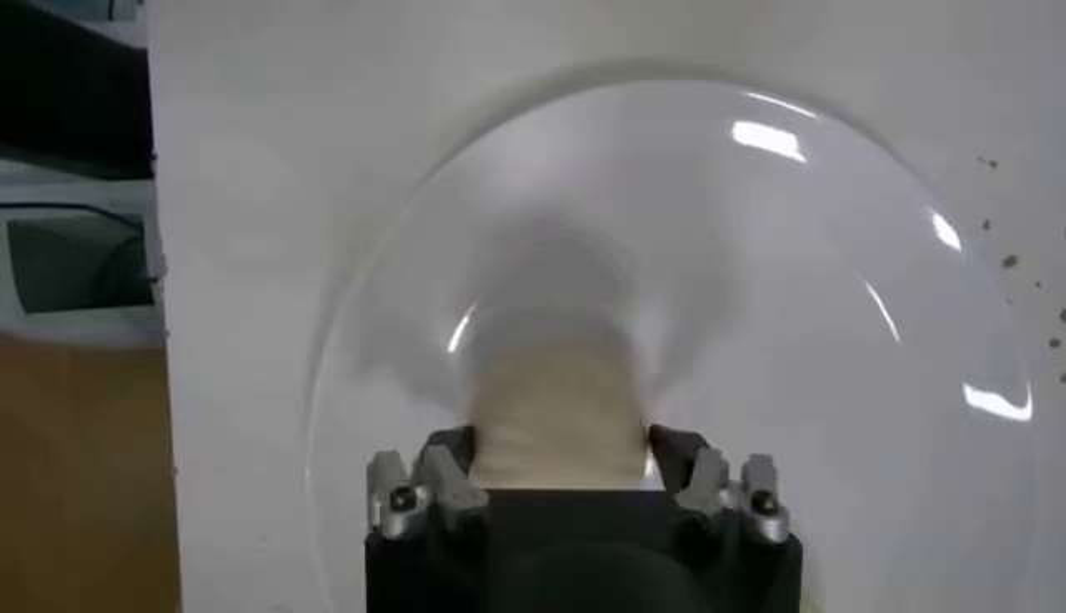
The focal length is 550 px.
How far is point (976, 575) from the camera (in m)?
0.253
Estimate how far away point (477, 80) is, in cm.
25.4
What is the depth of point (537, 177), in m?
0.240
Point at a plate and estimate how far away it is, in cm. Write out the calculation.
Pixel: (675, 212)
Edge pixels: (325, 345), (1018, 347)
Size in the image = √((1018 - 325)² + (347 - 345)²) = 693 px
Actual size ≈ 31.7 cm
Distance = focal length · actual size / size in the image = 550 · 31.7 / 693 = 25.2 cm
